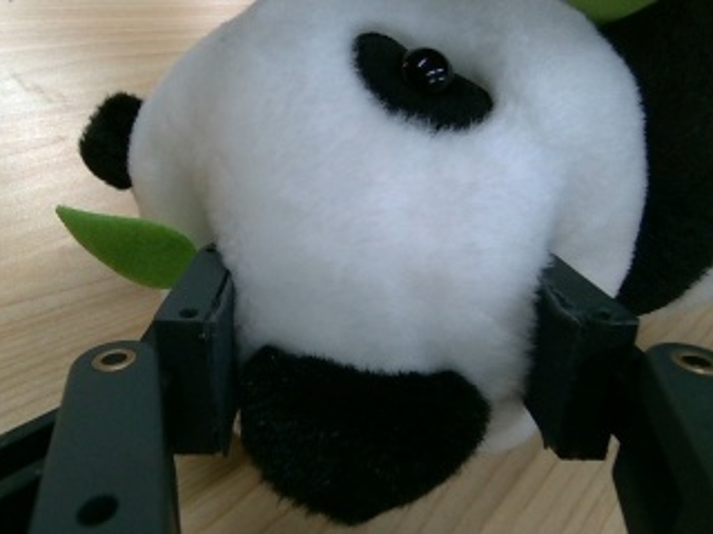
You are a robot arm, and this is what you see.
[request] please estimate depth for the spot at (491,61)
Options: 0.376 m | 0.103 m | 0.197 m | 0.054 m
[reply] 0.103 m
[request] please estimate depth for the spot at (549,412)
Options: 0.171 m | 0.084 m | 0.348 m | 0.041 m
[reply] 0.084 m
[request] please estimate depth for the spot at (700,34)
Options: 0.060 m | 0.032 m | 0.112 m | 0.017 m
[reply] 0.112 m
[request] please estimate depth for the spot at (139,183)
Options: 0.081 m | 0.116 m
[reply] 0.116 m
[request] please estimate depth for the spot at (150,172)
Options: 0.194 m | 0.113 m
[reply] 0.113 m
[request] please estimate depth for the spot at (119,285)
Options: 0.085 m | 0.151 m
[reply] 0.151 m
